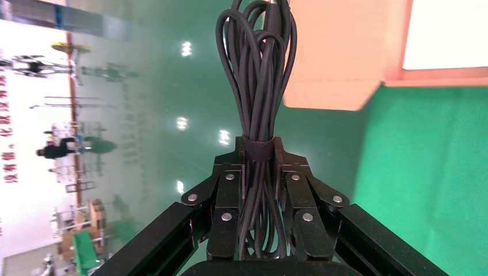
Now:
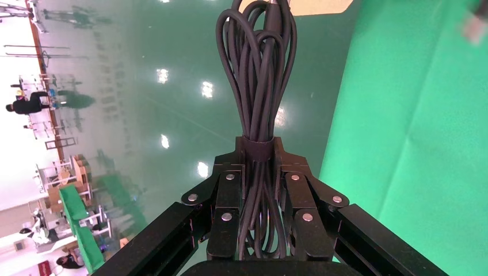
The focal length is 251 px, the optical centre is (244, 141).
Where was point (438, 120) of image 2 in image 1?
[462, 213]
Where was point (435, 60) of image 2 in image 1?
[452, 155]
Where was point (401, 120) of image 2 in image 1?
[423, 208]
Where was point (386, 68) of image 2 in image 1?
[403, 157]
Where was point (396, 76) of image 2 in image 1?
[414, 165]
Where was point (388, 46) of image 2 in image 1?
[404, 138]
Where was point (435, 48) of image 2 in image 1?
[450, 144]
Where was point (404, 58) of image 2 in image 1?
[420, 150]
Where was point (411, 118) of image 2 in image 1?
[433, 207]
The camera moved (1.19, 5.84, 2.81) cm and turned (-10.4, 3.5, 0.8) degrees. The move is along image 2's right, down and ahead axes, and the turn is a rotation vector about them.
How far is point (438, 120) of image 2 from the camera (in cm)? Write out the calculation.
In image 1: (462, 213)
Lens distortion: small
With the camera's turn undone = (462, 213) rotated by (10.4, -3.5, -0.8) degrees = (431, 161)
Shift in y = 161 - 120 = 41 px
Pixels from centre = 161 - 141 = 20 px
Depth = (focal length * move down - pixels from centre * move ahead) / shift = (251 * 5.84 - 20 * 2.81) / 41 = (1465.84 - 56.2) / 41 = 1409.64 / 41 = 34.4 cm
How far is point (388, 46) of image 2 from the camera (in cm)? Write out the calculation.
In image 1: (404, 138)
Lens distortion: small
With the camera's turn undone = (404, 138) rotated by (10.4, -3.5, -0.8) degrees = (386, 91)
Shift in y = 91 - 46 = 45 px
Pixels from centre = 91 - 141 = -50 px
Depth = (focal length * move down - pixels from centre * move ahead) / shift = (251 * 5.84 - (-50) * 2.81) / 45 = (1465.84 - (-140.5)) / 45 = 1606.34 / 45 = 35.7 cm
